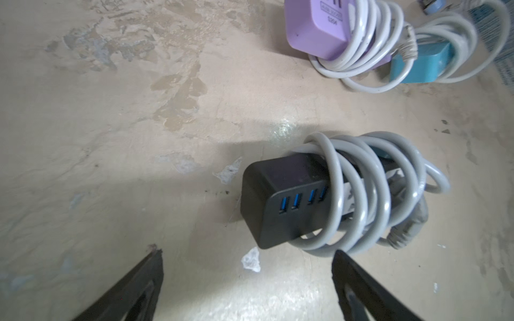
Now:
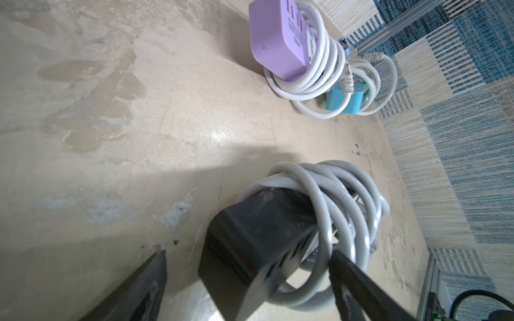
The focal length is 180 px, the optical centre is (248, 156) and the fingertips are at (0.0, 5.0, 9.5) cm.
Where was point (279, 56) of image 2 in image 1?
[314, 38]
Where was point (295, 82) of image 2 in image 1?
[337, 59]
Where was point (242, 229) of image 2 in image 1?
[263, 174]
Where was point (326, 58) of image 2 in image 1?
[373, 26]
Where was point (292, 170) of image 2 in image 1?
[316, 138]
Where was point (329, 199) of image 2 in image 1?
[345, 159]
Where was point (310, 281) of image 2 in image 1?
[323, 228]
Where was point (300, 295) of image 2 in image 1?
[315, 239]
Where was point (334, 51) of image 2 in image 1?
[385, 15]
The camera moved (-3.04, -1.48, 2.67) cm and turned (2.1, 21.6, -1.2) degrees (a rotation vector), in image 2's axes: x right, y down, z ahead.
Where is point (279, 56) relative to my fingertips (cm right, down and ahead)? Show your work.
Match in image 1: (314, 38)
Lens distortion: small
Without the rotation = (314, 38) rotated by (-2.1, -21.6, 1.2) degrees = (245, 55)
Shift in x = 245 − 279 = -34 px
Pixels from centre = 245 − 248 = -3 px
Depth = (focal length × move right − pixels from centre × move ahead) / shift = (180 × (-3.04) − (-3) × 2.67) / (-34) = (-547.2 − (-8.01)) / (-34) = -539.19 / (-34) = 15.9 cm
Right of the camera ≈ 2.8 cm
Down from the camera ≈ -8.3 cm
From the fingertips = (right, down, depth) − fingertips = (2.8, -8.3, 15.9) − (0.0, 5.0, 9.5) = (2.8, -13.3, 6.4) cm
Between the fingers? no
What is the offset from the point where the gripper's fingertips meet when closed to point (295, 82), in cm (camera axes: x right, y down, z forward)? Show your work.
Match in image 1: (337, 59)
Lens distortion: small
Without the rotation = (337, 59) rotated by (-2.1, -21.6, 1.2) degrees = (264, 78)
Shift in x = 264 − 295 = -31 px
Pixels from centre = 264 − 248 = 16 px
Depth = (focal length × move right − pixels from centre × move ahead) / shift = (180 × (-3.04) − 16 × 2.67) / (-31) = (-547.2 − 42.72) / (-31) = -589.92 / (-31) = 19.0 cm
Right of the camera ≈ 5.0 cm
Down from the camera ≈ -7.3 cm
From the fingertips = (right, down, depth) − fingertips = (5.0, -7.3, 19.0) − (0.0, 5.0, 9.5) = (5.0, -12.3, 9.5) cm
Between the fingers? no
